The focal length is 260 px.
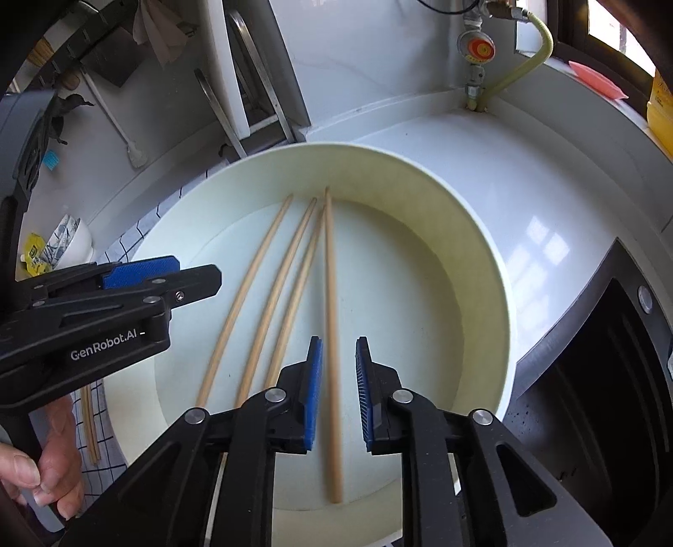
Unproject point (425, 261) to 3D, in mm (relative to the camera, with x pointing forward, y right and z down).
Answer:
(186, 65, -19)

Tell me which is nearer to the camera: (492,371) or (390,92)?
(492,371)

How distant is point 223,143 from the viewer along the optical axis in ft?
1.355

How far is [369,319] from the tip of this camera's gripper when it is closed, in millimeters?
52

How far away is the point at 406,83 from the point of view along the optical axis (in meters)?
0.280

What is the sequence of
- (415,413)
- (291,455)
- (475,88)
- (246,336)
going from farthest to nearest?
(475,88)
(246,336)
(291,455)
(415,413)

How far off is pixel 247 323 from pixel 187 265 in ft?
0.356

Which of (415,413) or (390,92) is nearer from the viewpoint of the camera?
(415,413)

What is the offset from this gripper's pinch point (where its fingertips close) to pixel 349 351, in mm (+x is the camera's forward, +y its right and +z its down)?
(38, 7, 6)

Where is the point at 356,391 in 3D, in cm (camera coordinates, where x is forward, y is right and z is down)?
(15.5, 1.2, 6.6)

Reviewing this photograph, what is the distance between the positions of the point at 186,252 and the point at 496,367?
272 mm

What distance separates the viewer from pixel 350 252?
0.663 feet

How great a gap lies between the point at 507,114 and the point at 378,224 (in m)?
0.338

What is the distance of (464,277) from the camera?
6.02 inches

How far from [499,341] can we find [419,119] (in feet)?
1.177

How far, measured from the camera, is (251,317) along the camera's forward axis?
0.632 ft

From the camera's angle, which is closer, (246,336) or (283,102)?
(246,336)

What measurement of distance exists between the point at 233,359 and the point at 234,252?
102mm

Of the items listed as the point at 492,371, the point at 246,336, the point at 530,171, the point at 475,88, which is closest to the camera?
the point at 492,371

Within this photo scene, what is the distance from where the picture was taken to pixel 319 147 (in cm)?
19.1

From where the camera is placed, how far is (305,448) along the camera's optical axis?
2.47 inches

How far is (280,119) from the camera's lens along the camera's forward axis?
28.9 cm

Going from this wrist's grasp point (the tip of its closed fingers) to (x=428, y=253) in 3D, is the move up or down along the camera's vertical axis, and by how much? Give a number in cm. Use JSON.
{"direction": "up", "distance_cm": 6.2}

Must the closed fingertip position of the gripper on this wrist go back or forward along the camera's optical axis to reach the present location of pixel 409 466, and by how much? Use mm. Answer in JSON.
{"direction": "back", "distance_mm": 78}

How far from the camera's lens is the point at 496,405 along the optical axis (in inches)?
3.39

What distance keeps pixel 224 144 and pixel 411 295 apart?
44.6cm

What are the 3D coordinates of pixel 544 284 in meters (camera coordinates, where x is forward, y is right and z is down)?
(0.179, 0.188, -0.002)
